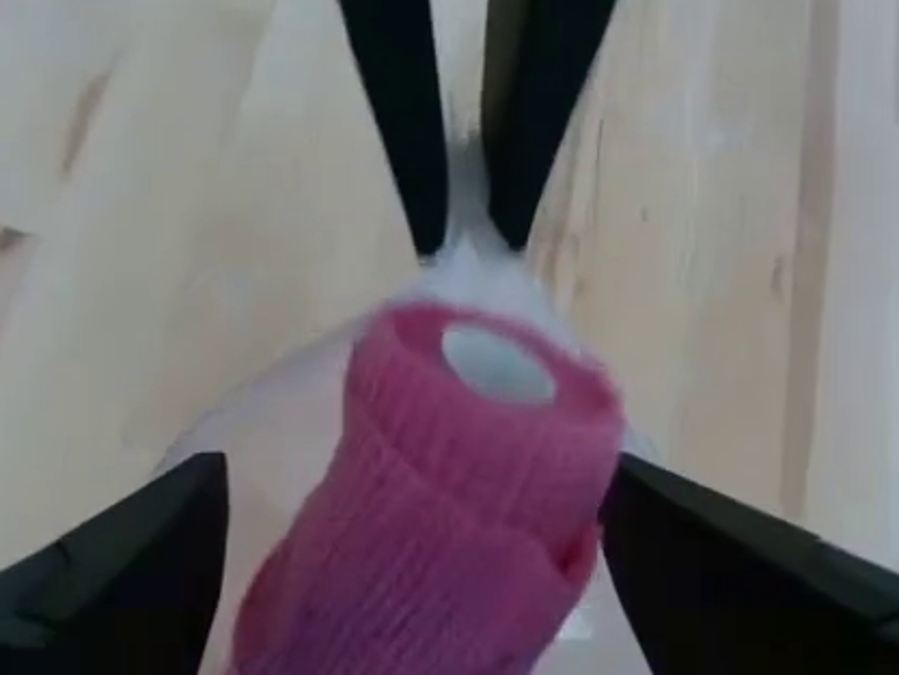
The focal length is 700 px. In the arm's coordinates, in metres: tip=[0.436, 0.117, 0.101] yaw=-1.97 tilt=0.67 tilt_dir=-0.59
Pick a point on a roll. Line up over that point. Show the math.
Roll: pixel (445, 525)
Where the gripper would land: (419, 490)
Gap right in the image ≈ -0.004 m
Gap up in the image ≈ -0.007 m
Image right, in the arm's axes = (cos(yaw), sin(yaw)) = (cos(-1.97), sin(-1.97)) = (-0.389, -0.921)
Image up, in the arm's axes = (-sin(yaw), cos(yaw)) = (0.921, -0.389)
Move = gap right · image right + gap up · image up = -0.004 · (-0.389, -0.921) + (-0.007) · (0.921, -0.389) = (-0.005, 0.006) m
New position = tip + move = (0.436, 0.117) + (-0.005, 0.006) = (0.431, 0.123) m
Length of the move = √((-0.005)² + 0.006²) = 0.008 m
Lined up already (within 0.02 m)? 0.008 < 0.02, so yes
